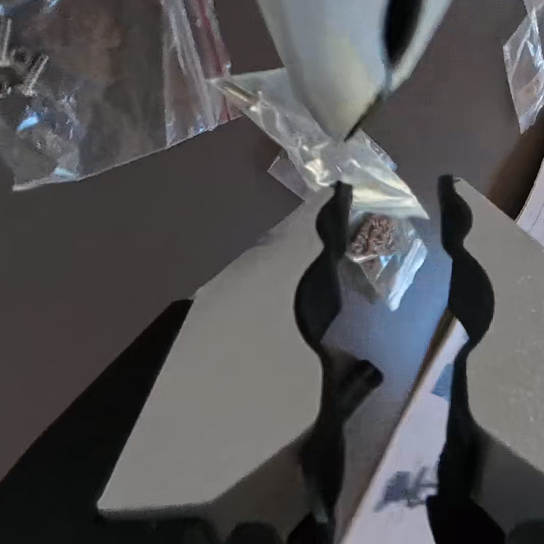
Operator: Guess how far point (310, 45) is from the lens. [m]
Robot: 0.095 metres
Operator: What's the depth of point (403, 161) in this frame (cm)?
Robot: 25.8 centimetres
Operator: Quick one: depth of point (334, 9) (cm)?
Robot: 8.7 centimetres
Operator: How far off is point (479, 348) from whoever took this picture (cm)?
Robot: 8.0 centimetres
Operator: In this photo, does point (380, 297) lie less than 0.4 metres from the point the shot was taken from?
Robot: Yes
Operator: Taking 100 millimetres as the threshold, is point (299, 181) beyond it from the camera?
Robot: Yes
